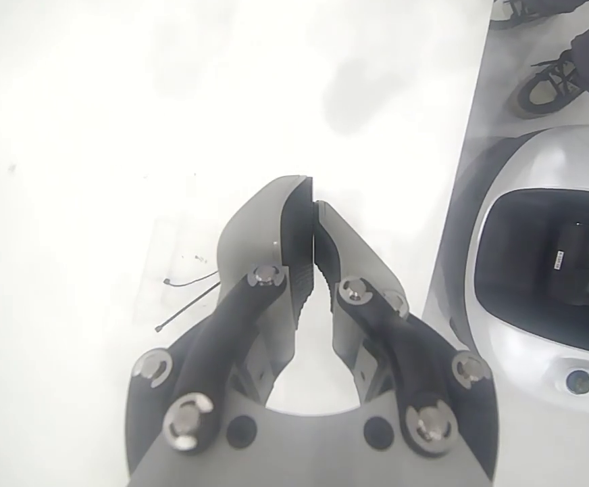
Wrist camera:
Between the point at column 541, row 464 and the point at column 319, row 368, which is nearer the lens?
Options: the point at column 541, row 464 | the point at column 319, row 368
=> the point at column 319, row 368
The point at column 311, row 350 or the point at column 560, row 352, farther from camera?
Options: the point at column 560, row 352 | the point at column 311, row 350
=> the point at column 560, row 352
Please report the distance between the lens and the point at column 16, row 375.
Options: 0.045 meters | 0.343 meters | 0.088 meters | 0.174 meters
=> 0.343 meters
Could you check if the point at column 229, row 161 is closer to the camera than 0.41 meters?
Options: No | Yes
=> Yes
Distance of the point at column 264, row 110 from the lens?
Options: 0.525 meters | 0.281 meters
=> 0.281 meters
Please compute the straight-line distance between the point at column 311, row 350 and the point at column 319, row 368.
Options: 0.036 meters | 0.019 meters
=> 0.019 meters
